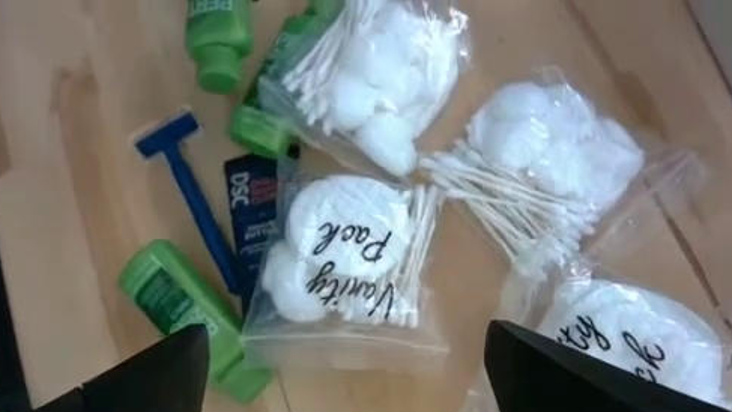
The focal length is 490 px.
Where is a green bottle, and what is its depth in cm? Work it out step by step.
Pixel: (161, 283)
Edges: (135, 254), (262, 389)
Size in pixels = √((262 − 135)² + (389 − 254)²) = 185 px
True size ≈ 10.0 cm
Distance from the camera = focal length × true size ÷ size in pixels = 490 × 10.0 ÷ 185 = 26.5 cm
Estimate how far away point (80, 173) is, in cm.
31.5
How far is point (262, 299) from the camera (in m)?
0.244
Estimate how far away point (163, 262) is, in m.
0.263
